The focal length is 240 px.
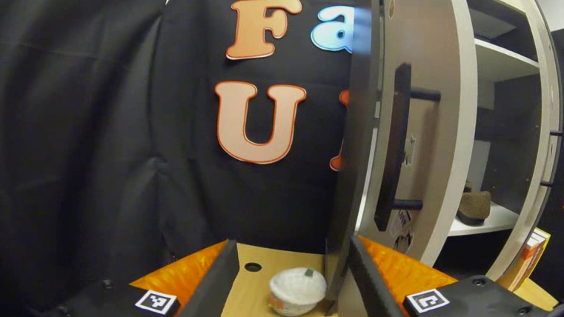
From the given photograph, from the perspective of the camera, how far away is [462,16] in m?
0.115

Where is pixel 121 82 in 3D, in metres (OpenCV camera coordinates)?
(-0.611, -0.303, 0.700)

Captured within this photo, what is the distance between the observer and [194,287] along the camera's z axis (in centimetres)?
9.1

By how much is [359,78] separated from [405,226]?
42.1 centimetres

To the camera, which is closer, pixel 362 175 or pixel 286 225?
pixel 362 175

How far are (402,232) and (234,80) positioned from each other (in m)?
0.850

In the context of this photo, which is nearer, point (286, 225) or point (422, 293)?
point (422, 293)

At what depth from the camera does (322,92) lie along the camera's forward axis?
2.724 feet

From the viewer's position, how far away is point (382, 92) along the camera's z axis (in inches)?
16.06

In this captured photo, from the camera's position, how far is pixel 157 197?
0.922 m

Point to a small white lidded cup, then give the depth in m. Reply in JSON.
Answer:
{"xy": [296, 291], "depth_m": 0.520}

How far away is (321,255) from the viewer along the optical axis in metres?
0.944

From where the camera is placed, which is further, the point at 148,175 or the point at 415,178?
the point at 148,175

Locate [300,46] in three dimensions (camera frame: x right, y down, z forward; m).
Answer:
(0.069, -0.491, 0.822)

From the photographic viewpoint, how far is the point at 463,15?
0.114m

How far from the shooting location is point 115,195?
0.727 metres

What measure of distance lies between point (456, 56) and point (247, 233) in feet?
3.379

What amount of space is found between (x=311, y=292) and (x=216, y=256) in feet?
1.698
